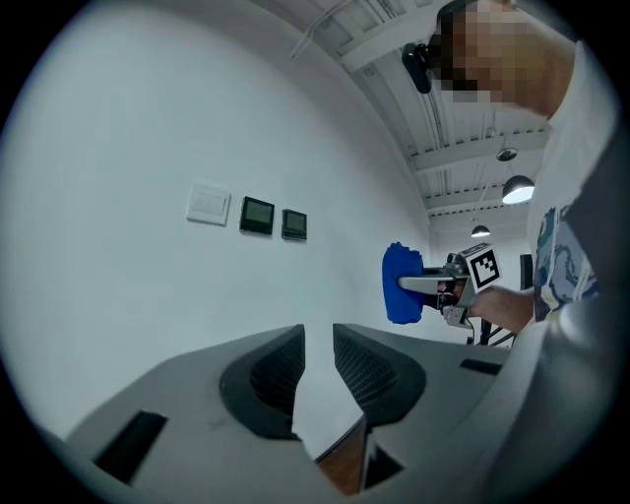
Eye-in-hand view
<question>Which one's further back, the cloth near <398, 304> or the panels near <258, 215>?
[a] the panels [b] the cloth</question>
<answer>[a] the panels</answer>
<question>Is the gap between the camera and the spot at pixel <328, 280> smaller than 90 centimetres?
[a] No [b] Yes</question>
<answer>[b] Yes</answer>
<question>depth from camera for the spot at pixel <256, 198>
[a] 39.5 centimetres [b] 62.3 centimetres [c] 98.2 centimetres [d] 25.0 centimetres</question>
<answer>[a] 39.5 centimetres</answer>
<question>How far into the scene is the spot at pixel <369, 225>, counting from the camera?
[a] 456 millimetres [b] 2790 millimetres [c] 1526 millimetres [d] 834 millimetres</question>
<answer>[d] 834 millimetres</answer>
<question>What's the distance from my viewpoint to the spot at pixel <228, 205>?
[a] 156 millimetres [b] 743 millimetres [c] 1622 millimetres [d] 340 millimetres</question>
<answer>[d] 340 millimetres</answer>
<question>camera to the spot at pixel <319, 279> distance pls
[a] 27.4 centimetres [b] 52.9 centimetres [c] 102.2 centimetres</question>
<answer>[b] 52.9 centimetres</answer>
